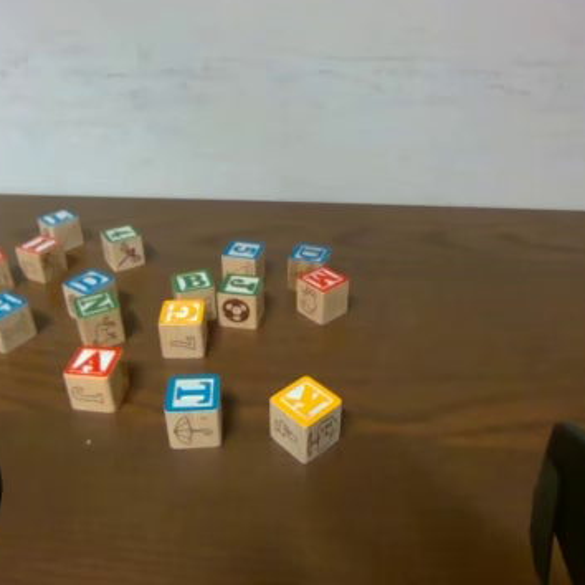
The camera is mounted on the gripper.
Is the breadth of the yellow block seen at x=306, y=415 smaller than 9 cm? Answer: Yes.
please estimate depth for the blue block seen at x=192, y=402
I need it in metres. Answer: 0.30 m.
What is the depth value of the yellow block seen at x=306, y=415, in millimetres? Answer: 293 mm.
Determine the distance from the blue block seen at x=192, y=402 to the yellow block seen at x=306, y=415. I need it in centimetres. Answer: 6 cm.
